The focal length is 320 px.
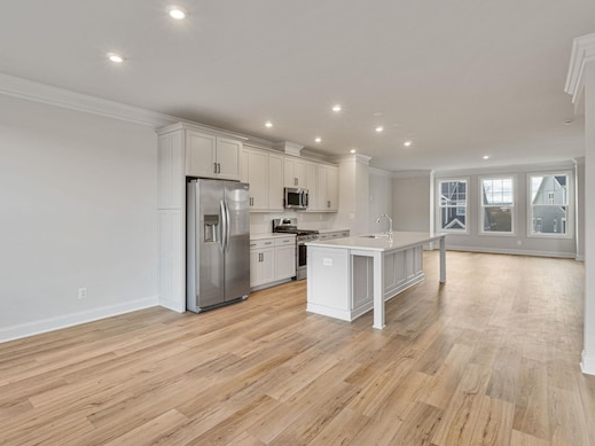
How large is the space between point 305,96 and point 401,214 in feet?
26.3

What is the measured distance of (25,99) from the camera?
3.27 m

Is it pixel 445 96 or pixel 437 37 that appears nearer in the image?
pixel 437 37

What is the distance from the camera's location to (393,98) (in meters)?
3.86

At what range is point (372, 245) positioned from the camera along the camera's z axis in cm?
386

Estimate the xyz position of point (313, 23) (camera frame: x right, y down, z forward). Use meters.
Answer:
(0.11, -1.43, 2.34)

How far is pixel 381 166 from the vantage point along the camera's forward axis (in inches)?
386

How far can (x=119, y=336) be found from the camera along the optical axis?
3.34 metres

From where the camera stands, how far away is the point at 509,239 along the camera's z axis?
949cm

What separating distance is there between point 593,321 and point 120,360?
3.91 metres

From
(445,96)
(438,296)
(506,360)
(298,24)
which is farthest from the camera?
(438,296)

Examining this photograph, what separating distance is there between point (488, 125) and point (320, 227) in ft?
12.5

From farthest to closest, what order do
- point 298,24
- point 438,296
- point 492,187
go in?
point 492,187
point 438,296
point 298,24

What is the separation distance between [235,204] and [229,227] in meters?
0.35

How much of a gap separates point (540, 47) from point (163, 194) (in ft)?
14.1

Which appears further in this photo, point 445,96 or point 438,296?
point 438,296

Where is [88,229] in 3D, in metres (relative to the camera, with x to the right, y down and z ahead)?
(-2.49, 0.08, 3.76)

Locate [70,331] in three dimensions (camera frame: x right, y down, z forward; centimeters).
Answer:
(-251, 120, 345)

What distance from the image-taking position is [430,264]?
25.5 feet

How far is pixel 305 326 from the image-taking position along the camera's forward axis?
3.64 meters

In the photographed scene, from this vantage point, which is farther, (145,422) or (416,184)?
(416,184)

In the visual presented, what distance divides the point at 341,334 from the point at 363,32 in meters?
2.78

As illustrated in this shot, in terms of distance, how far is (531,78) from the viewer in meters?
3.36
